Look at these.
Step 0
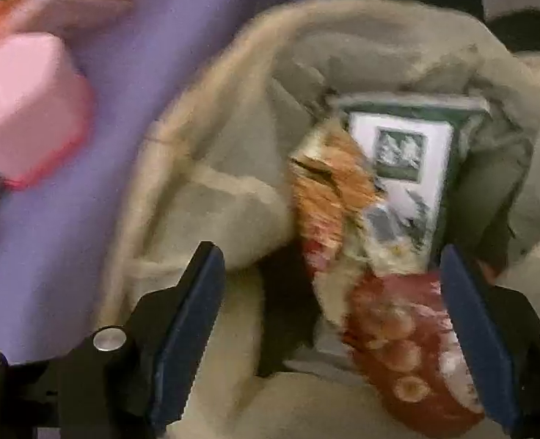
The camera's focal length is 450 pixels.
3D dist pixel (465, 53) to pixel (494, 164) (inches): 2.4
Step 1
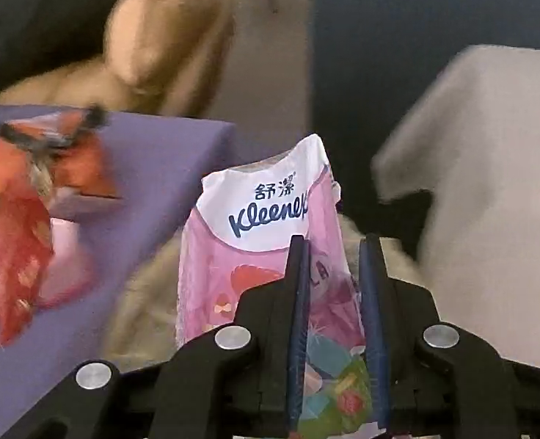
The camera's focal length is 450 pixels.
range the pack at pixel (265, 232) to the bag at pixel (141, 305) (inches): 7.7
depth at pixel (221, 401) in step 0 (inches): 5.8
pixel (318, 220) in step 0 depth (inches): 8.1
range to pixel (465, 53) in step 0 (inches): 8.3
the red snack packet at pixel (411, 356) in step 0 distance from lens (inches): 7.4
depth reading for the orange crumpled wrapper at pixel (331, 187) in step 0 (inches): 8.4
